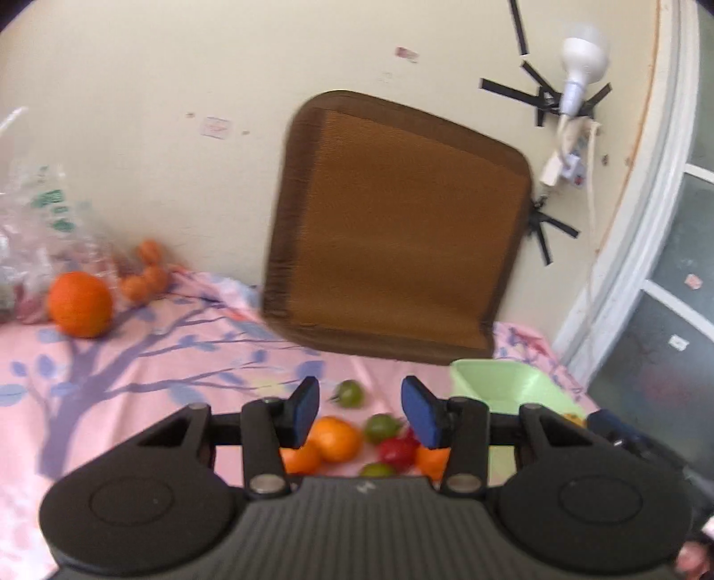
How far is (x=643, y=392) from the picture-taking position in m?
0.47

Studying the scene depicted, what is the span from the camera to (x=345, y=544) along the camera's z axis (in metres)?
0.04

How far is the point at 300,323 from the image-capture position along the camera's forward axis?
1.380 feet

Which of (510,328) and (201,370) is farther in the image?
(510,328)

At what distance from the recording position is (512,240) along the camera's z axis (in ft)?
1.63

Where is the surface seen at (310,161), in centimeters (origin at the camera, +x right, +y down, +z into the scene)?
(-6.8, -17.9, 37.7)

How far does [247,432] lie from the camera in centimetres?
8.2

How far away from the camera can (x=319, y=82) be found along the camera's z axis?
340 millimetres

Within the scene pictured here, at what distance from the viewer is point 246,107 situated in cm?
33.3

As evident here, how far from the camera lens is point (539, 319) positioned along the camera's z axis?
0.64 metres

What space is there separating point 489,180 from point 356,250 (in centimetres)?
22.3

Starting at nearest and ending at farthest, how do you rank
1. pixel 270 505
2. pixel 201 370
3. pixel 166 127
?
pixel 270 505 < pixel 201 370 < pixel 166 127

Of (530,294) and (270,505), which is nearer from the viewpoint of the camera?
(270,505)

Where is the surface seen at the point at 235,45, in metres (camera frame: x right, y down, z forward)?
(-0.157, -0.316, 0.286)

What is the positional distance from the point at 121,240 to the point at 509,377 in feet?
1.80

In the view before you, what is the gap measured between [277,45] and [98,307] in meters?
0.35

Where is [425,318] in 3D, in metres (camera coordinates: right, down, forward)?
(0.093, 0.017, 0.510)

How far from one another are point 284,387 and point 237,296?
16.0 centimetres

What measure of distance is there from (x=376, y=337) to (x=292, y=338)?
119 millimetres

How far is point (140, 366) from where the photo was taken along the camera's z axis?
0.800ft

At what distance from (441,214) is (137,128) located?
0.43m

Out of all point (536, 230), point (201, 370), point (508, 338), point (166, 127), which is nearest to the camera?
point (201, 370)

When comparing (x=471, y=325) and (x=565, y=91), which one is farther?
(x=471, y=325)
